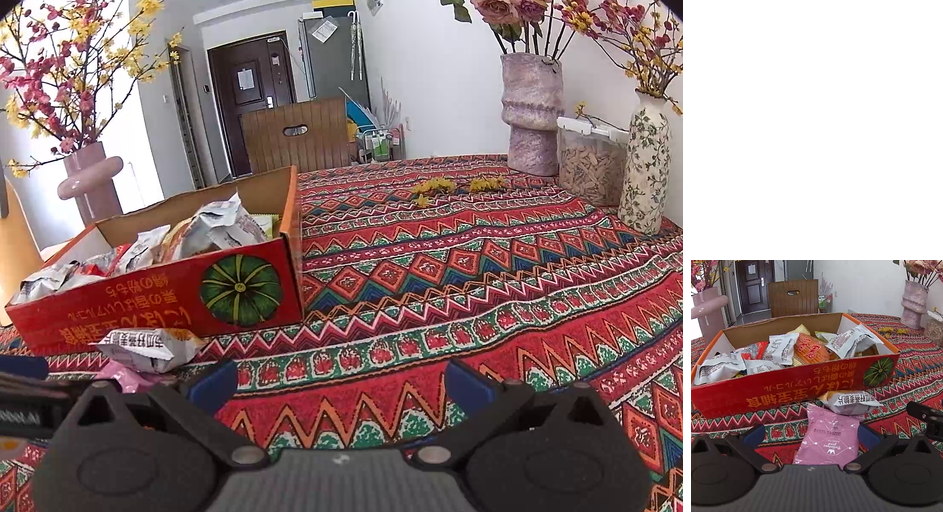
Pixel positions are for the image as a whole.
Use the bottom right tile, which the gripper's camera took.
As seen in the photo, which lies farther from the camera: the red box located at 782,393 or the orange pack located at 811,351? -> the orange pack
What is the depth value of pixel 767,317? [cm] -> 317.9 centimeters
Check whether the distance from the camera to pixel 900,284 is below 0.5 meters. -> no
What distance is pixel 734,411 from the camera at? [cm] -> 18.2 centimeters
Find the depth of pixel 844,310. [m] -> 1.491 meters
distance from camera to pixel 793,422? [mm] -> 187 millimeters
